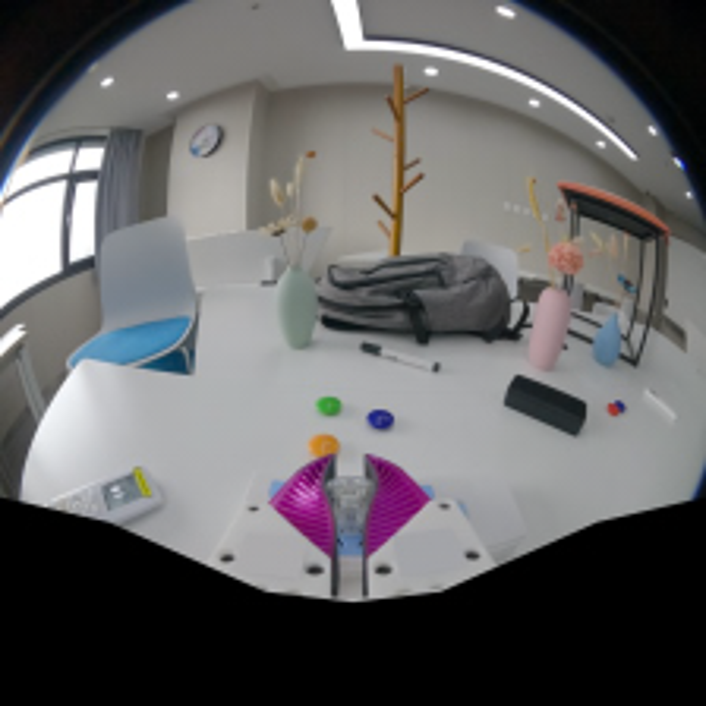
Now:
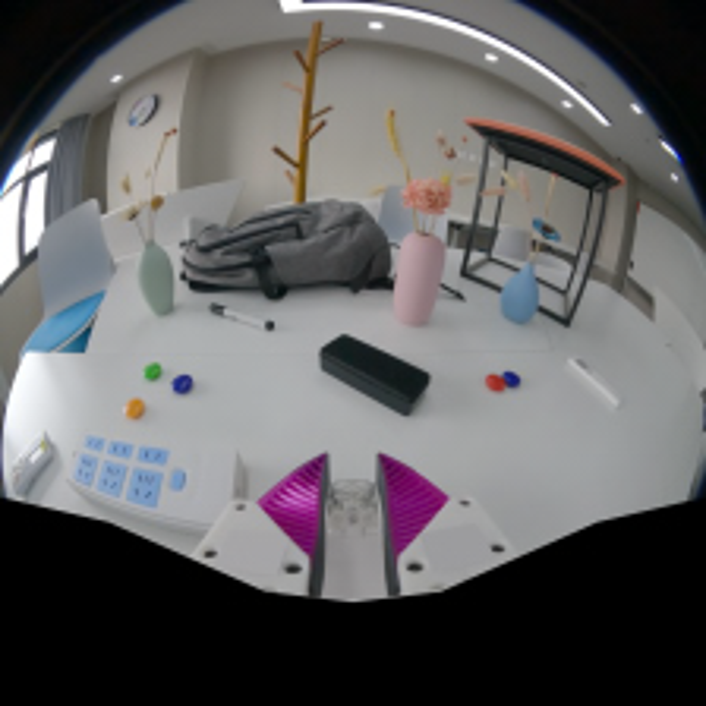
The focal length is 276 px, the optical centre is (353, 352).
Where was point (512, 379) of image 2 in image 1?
[620, 407]
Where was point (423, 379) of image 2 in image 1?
[582, 407]
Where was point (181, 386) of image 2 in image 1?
[377, 421]
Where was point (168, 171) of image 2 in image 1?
[236, 209]
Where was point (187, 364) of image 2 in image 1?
[370, 399]
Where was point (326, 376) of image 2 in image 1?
[509, 411]
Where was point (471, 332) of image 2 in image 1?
[583, 375]
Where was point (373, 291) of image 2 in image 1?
[501, 341]
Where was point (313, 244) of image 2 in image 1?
[459, 293]
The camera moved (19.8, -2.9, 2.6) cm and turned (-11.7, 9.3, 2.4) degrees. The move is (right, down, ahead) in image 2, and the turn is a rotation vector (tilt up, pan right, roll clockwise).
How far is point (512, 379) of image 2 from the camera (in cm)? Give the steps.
In image 1: (620, 407)
Lens distortion: too large to triangulate
Estimated depth ≈ 35.3 cm
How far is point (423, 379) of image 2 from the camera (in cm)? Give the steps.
In image 1: (582, 407)
Lens distortion: too large to triangulate
Estimated depth ≈ 30.9 cm
